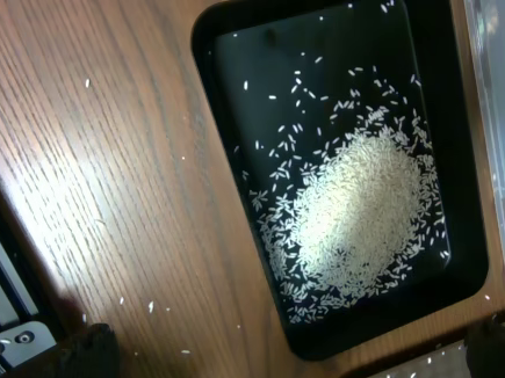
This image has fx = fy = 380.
For alignment with the black tray at (360,36), how should the TCP move across and up or down in its own frame? Answer in m. A rough figure will do. Answer: right by 0.06 meters / up by 0.06 meters
